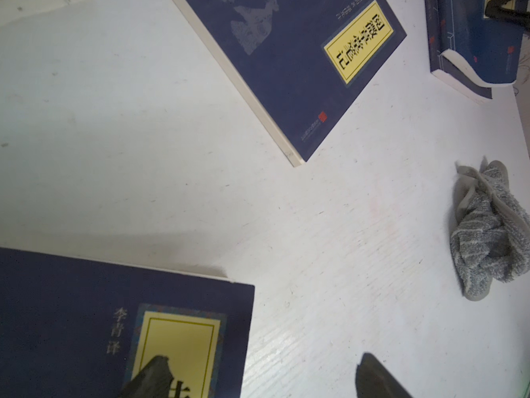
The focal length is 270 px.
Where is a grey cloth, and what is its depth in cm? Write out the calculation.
Pixel: (495, 249)
Opposite edges: (468, 166), (505, 281)
Span in pixels = sqrt((505 - 468)**2 + (281 - 166)**2) = 121 px
Actual span ~ 12.0 cm
Depth = focal length * actual span / span in pixels = 270 * 12.0 / 121 = 26.8 cm
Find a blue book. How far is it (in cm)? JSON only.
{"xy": [482, 41], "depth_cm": 33.2}
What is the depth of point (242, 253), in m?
0.159
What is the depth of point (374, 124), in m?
0.239
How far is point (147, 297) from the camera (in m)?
0.108
